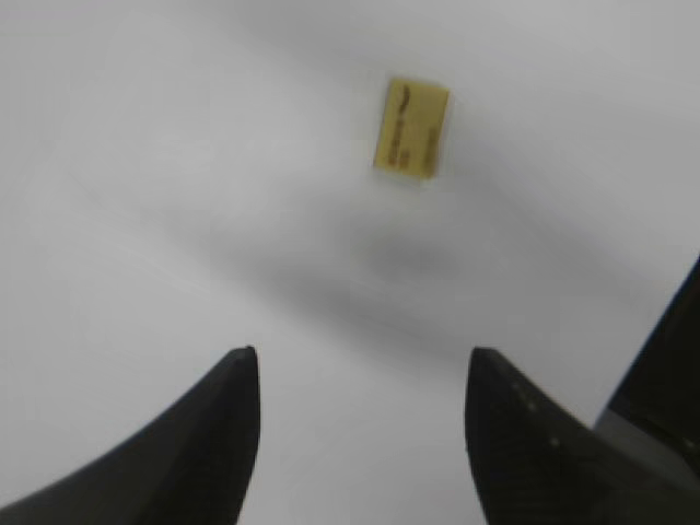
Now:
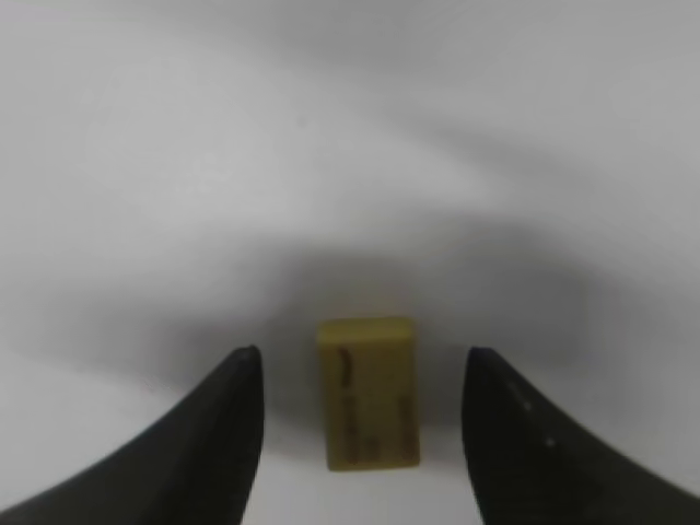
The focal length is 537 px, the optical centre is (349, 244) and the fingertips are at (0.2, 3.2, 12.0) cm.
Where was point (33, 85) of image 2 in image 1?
out of view
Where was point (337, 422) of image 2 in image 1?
[388, 135]
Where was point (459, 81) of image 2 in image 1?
out of view
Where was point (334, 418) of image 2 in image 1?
[387, 131]
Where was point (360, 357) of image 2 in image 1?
[415, 95]
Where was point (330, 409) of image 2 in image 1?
[386, 125]
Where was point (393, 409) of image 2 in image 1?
[425, 135]
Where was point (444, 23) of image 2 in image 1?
out of view
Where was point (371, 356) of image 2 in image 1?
[421, 96]
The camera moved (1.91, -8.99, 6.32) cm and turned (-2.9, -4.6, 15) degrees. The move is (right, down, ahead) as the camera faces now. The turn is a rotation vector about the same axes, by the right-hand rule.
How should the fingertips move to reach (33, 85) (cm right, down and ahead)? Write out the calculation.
Same point in image 1: out of view, so can't triangulate
Depth by eye ~ 11.4 cm
Right of the camera = (x - centre x) * depth / focal length = (33 - 349) * 11.4 / 537 = -6.7 cm
Down from the camera = (y - centre y) * depth / focal length = (85 - 244) * 11.4 / 537 = -3.4 cm
Offset = (right, down, depth) - fingertips = (-6.7, -3.4, 11.4) - (0.2, 3.2, 12.0) = (-6.9, -6.6, -0.6) cm
Between the fingers? no
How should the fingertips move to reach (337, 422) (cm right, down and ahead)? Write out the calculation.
Same point in image 1: (388, 135)
Lens distortion: small
With the camera's turn undone = (388, 135) rotated by (2.9, 4.6, -15) degrees = (398, 94)
Disparity in y = 94 - 422 = -328 px
Pixels from centre = 94 - 244 = -150 px
Depth = (focal length * move down - pixels from centre * move ahead) / disparity = (537 * (-8.99) - (-150) * 6.32) / (-328) = (-4827.63 - (-948)) / (-328) = -3879.63 / (-328) = 11.8 cm
Right of the camera = (x - centre x) * depth / focal length = (337 - 349) * 11.8 / 537 = -0.3 cm
Down from the camera = (y - centre y) * depth / focal length = (422 - 244) * 11.8 / 537 = 3.9 cm
Offset = (right, down, depth) - fingertips = (-0.3, 3.9, 11.8) - (0.2, 3.2, 12.0) = (-0.5, 0.7, -0.2) cm
Between the fingers? yes
